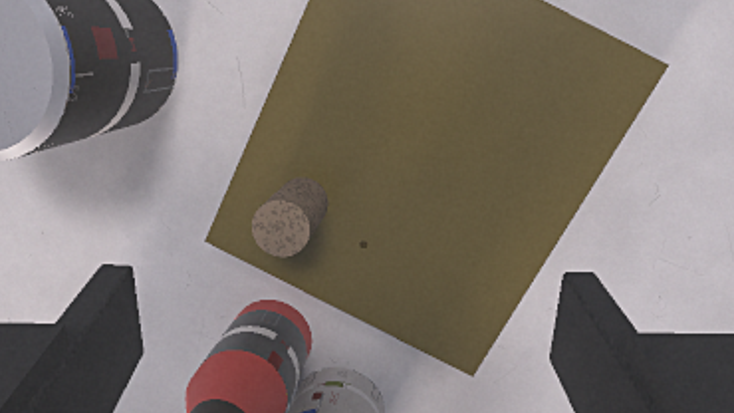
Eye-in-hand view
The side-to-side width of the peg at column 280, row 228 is 25 mm.
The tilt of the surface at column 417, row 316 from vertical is 90°.
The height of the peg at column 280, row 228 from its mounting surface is 48 mm.
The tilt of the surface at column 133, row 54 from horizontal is 90°.
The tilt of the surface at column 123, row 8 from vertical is 0°.
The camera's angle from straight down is 16°.
